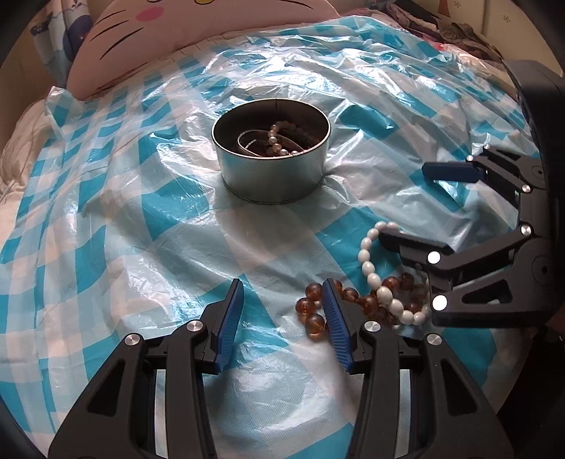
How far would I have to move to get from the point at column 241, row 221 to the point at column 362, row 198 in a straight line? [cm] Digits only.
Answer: 9.9
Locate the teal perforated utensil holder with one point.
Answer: not visible
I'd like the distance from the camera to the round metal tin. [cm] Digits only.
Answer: 14.3
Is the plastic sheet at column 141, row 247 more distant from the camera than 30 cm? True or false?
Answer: false
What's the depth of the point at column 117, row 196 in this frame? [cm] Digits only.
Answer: 17.0
